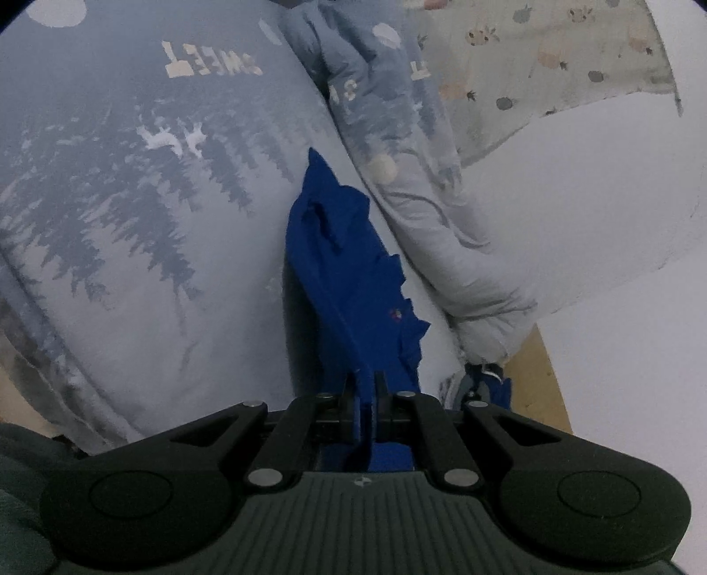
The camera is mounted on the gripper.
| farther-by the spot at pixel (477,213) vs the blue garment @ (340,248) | 603 millimetres |
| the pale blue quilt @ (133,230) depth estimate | 186 millimetres |
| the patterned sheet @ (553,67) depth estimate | 942 millimetres |
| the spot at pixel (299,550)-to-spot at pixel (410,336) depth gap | 580 millimetres |
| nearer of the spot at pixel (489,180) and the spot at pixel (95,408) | the spot at pixel (95,408) |
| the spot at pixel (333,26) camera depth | 582 millimetres |
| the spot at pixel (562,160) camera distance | 1147 millimetres |
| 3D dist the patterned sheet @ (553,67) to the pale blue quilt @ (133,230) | 1543 millimetres |
